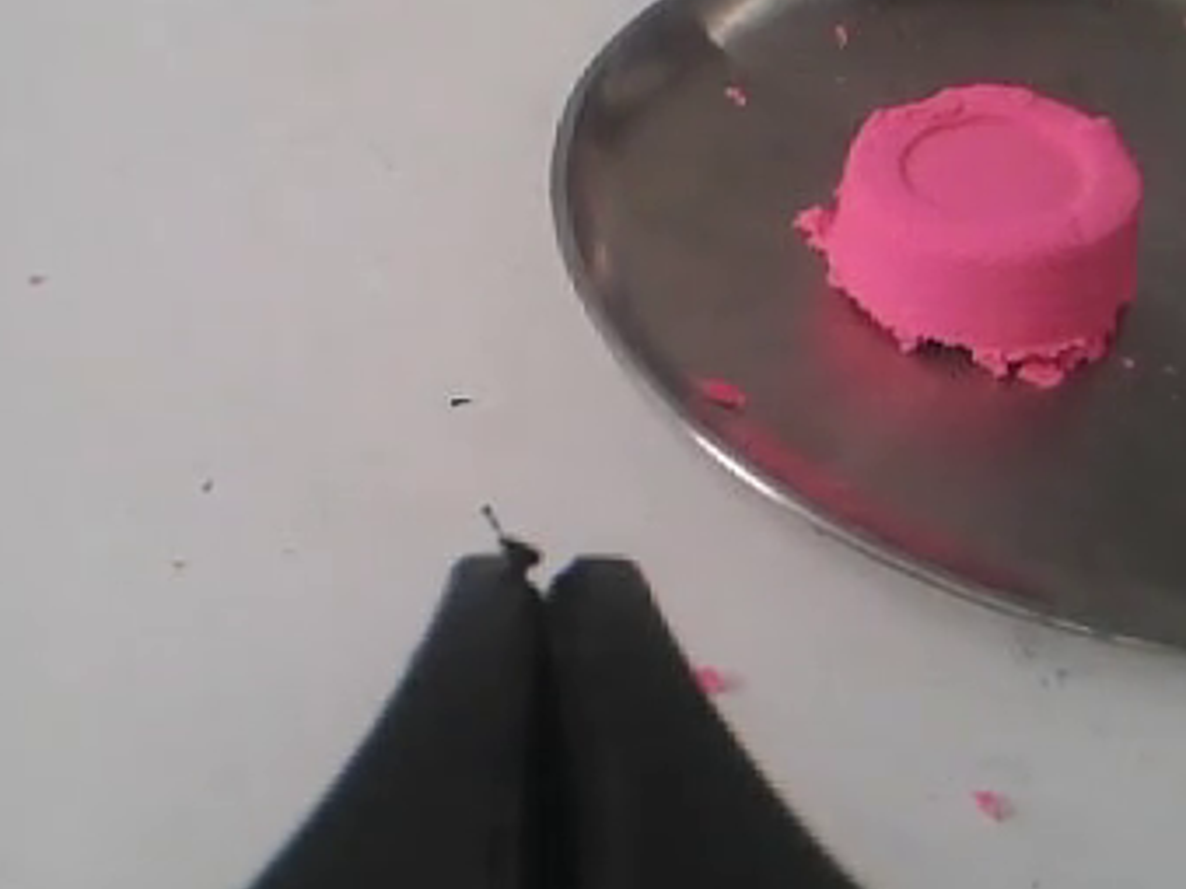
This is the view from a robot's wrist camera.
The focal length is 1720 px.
- For someone facing the lens head-on, which arm, right or left, would have to reach across their body to touch the pink dough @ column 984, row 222?
(A) right
(B) left
- (A)
- If the camera were level and pointing due south, would the pink dough be toward the west or east?
(A) east
(B) west
- (B)
